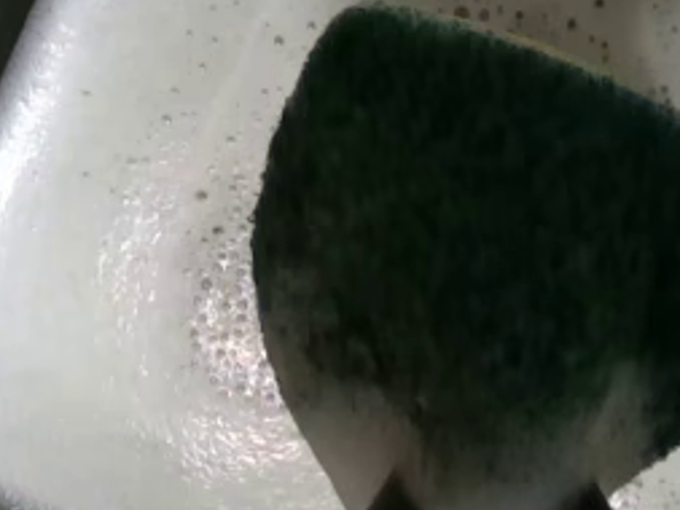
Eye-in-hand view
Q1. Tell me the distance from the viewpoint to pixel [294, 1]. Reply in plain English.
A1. It's roughly 15.4 cm from the lens.

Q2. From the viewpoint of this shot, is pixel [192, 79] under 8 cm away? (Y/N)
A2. N

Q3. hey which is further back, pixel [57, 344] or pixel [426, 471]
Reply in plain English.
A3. Pixel [57, 344] lies farther out.

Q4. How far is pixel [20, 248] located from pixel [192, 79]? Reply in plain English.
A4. Roughly 4.7 cm in a straight line.

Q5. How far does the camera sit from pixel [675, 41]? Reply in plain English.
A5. It's 14.6 cm away.

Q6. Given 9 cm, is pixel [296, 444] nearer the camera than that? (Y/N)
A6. N

